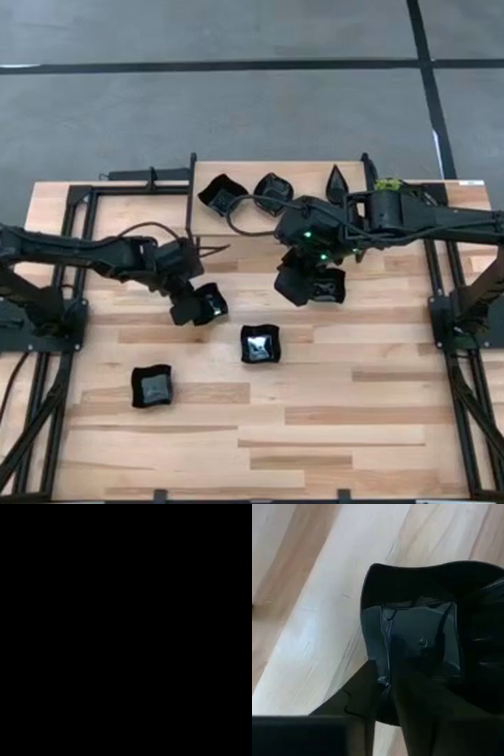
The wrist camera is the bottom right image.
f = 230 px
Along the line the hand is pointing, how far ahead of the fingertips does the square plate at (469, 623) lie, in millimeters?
27 millimeters
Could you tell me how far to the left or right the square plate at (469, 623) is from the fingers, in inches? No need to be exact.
2 inches to the right
